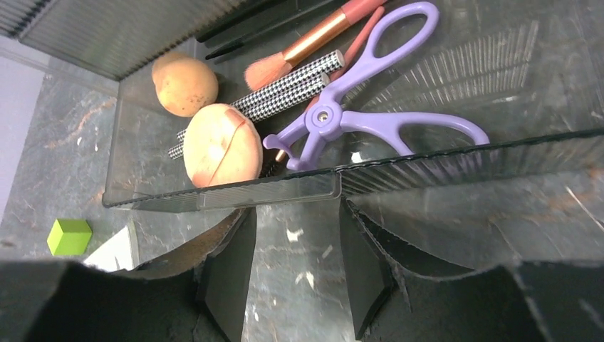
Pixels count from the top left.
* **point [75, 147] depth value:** 13.9 inches
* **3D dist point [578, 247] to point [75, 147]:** 17.2 inches
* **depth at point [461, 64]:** 5.5 inches
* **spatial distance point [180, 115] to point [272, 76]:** 2.7 inches
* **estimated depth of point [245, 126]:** 6.5 inches
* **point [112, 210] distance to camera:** 11.1 inches
